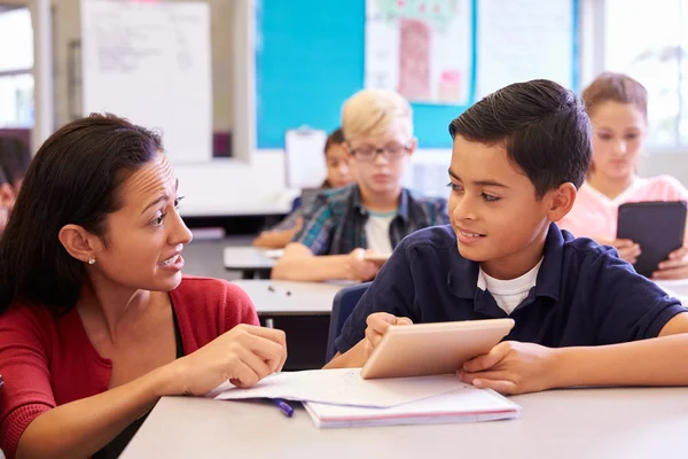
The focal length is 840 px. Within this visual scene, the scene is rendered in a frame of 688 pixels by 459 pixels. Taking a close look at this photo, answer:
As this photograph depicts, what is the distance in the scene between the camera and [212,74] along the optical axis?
5.52 meters

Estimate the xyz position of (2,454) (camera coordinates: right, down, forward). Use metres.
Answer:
(-0.47, 0.31, 1.16)

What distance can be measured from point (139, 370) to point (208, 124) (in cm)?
414

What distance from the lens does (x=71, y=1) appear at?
206 inches

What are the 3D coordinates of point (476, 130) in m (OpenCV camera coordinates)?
(0.23, -0.17, 1.43)

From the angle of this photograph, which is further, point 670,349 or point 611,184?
point 611,184

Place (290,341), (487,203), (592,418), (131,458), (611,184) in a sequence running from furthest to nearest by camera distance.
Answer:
(611,184) → (290,341) → (487,203) → (592,418) → (131,458)

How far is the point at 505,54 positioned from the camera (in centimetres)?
611

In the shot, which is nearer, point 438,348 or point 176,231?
point 438,348

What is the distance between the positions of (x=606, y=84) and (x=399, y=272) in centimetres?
148

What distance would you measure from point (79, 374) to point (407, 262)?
612 millimetres

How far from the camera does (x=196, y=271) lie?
4801 millimetres

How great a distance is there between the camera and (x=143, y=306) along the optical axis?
5.22 ft

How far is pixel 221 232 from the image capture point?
17.1 ft

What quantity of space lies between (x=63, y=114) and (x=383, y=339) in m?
4.70

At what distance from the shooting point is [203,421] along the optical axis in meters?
1.07

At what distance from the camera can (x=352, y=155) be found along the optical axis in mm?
2936

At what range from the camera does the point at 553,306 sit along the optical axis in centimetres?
145

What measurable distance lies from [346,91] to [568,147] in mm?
4281

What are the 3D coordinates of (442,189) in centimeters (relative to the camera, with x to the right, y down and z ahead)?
(67, -27, 571)

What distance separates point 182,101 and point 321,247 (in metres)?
2.76

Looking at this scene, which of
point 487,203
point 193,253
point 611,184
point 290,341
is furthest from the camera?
point 193,253

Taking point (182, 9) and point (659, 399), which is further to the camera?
point (182, 9)
